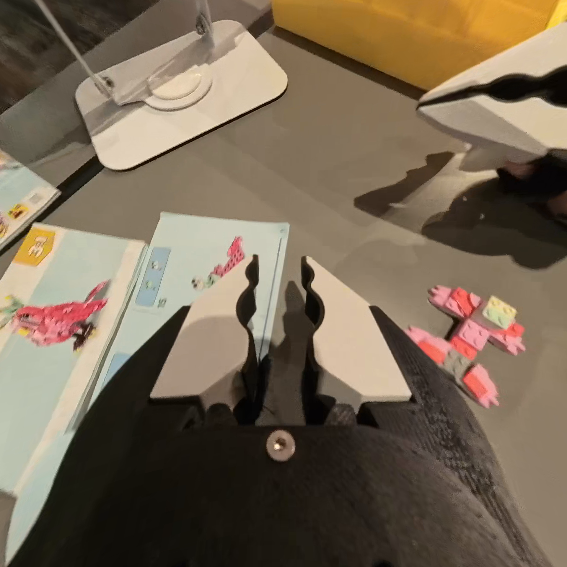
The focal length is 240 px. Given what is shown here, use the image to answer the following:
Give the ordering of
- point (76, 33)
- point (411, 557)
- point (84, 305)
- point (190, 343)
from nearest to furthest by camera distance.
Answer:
point (411, 557) < point (190, 343) < point (84, 305) < point (76, 33)

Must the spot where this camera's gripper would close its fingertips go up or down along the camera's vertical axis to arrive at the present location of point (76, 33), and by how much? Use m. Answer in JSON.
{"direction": "up", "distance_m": 1.589}

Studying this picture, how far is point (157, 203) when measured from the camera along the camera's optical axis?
0.235 metres

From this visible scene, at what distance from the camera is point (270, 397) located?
0.574 feet

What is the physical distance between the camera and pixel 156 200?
0.236 metres

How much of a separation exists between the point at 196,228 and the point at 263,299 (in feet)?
0.314

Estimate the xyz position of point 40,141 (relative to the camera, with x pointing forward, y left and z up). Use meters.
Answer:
(0.272, 0.278, 0.162)

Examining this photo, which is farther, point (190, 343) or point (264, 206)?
point (264, 206)

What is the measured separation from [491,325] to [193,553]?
19.7cm

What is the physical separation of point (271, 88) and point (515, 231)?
281 millimetres

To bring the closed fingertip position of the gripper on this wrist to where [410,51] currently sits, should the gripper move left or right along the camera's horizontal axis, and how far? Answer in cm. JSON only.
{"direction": "right", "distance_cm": 12.5}

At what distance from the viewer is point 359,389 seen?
6.5 centimetres

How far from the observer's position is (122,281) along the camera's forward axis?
21.0 cm

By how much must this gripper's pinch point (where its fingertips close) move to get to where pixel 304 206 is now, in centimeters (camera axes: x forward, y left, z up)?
(7.0, -1.9, 5.7)

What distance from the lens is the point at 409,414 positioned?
0.196 ft

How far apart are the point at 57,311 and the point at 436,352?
305 mm

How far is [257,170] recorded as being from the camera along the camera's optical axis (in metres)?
0.239

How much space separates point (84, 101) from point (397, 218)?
15.00 inches

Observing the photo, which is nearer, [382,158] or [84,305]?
[84,305]

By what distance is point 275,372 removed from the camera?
0.180 metres

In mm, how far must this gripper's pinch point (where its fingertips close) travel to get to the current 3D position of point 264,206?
95

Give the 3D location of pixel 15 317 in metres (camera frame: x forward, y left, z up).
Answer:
(0.206, 0.232, -0.029)

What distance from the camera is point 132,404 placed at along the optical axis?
6.1 centimetres

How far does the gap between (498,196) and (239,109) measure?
270 millimetres

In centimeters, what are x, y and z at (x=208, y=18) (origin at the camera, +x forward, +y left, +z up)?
(27.1, 8.5, 30.2)

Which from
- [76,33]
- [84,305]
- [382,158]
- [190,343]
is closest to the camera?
[190,343]

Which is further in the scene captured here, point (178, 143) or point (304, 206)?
point (178, 143)
